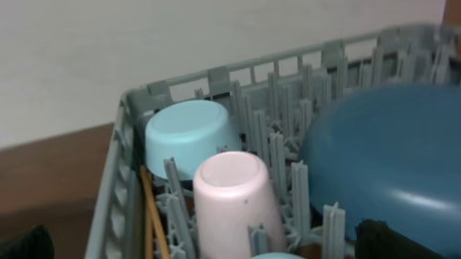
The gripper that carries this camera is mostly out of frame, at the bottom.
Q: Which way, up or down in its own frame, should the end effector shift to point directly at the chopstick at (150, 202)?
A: Down.
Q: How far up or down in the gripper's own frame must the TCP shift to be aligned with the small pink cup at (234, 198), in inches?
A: 2.2 inches down.
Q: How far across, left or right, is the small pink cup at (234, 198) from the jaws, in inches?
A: 1.0 inches to the right.
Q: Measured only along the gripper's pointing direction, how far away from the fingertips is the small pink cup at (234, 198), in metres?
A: About 0.102 metres.
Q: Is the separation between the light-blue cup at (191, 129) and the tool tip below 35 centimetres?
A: Yes.
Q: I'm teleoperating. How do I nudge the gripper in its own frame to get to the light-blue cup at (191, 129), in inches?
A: 0.3 inches to the left; 2.3 inches down; 9.1 inches forward.
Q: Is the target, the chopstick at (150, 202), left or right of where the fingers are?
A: Left.
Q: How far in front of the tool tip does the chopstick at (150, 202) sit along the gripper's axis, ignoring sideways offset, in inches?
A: About 8.1 inches.
